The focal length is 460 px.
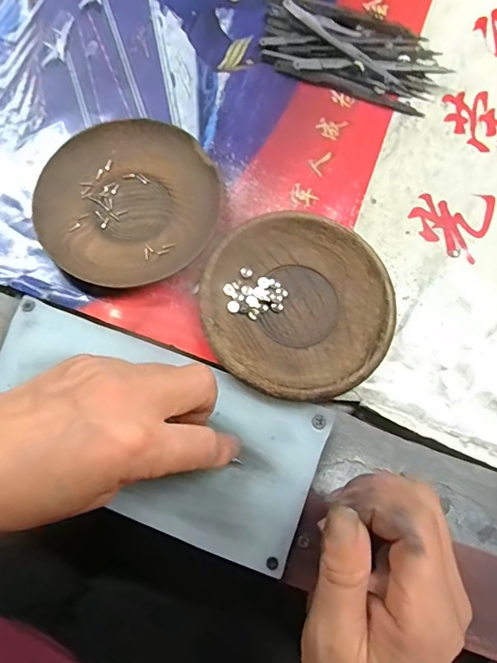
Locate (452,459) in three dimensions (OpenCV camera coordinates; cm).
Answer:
(11.9, 7.4, 26.7)

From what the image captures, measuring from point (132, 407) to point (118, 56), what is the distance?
0.898 ft

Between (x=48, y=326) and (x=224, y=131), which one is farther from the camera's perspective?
(x=224, y=131)

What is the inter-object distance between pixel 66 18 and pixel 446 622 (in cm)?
43.8

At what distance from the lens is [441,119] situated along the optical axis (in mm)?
317

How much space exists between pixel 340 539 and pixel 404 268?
0.565 feet

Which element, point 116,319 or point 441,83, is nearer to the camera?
point 116,319

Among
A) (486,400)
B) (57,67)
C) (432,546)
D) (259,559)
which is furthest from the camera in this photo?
(57,67)

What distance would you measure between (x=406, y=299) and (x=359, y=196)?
0.247 feet

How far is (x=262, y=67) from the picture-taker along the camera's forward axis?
330 millimetres

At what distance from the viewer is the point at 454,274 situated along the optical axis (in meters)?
0.289

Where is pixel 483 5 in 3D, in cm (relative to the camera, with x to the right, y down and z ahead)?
(17.2, -23.8, 33.6)

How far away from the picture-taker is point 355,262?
0.925 feet

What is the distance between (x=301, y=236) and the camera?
0.287 meters

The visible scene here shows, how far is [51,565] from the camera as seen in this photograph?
37.7 centimetres

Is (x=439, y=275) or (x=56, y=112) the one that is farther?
(x=56, y=112)

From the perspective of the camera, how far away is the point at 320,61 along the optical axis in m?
0.317

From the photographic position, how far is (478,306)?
0.285 m

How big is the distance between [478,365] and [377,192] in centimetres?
12.7

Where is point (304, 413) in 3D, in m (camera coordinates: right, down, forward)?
(0.032, 0.047, 0.266)

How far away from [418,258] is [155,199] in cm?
17.5

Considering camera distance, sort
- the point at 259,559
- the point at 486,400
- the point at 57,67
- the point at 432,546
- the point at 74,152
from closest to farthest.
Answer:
the point at 432,546
the point at 259,559
the point at 486,400
the point at 74,152
the point at 57,67

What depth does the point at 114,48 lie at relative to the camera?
0.335 metres
